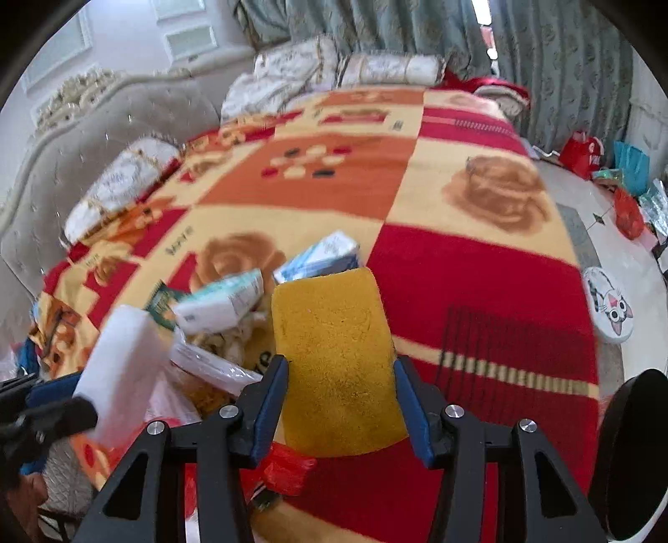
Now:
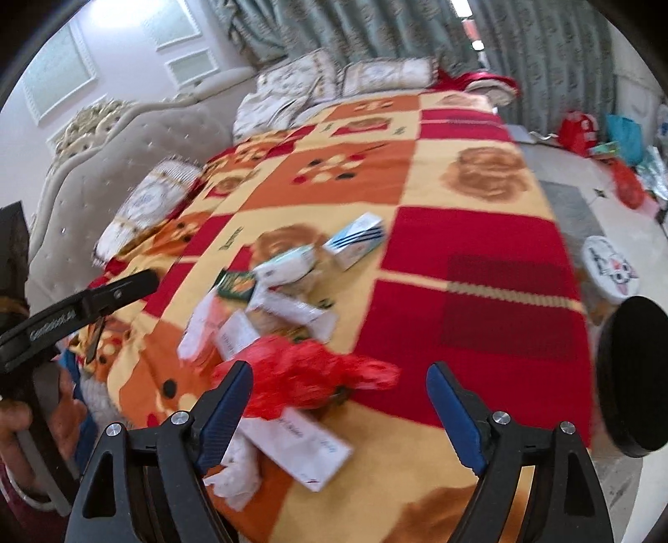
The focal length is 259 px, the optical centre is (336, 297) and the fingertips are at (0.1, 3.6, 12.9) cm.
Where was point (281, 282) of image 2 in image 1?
[204, 330]
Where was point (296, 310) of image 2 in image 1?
[220, 378]
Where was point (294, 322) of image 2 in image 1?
[218, 389]
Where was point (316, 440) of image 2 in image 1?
out of view
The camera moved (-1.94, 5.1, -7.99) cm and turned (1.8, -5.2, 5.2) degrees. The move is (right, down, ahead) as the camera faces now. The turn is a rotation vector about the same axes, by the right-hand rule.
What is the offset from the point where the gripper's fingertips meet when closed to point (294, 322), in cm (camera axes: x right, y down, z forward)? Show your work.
Match in image 1: (218, 389)
Lens distortion: too large to triangulate
Depth ≈ 23.8 cm
Right of the camera = (x − centre x) × depth / focal length = (294 − 336) × 23.8 / 259 = -3.9 cm
Down from the camera = (y − centre y) × depth / focal length = (322 − 297) × 23.8 / 259 = 2.3 cm
Offset = (right, down, depth) − fingertips = (-3.9, 2.3, 23.8) − (0.1, 3.6, 12.9) = (-4.0, -1.3, 10.9) cm
Between the fingers? no
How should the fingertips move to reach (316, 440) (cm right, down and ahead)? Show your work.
Match in image 1: out of view, so can't triangulate
Depth ≈ 15.9 cm
Right of the camera ≈ -1.4 cm
Down from the camera ≈ 9.9 cm
Offset = (right, down, depth) − fingertips = (-1.4, 9.9, 15.9) − (0.1, 3.6, 12.9) = (-1.5, 6.3, 3.0) cm
Between the fingers? no
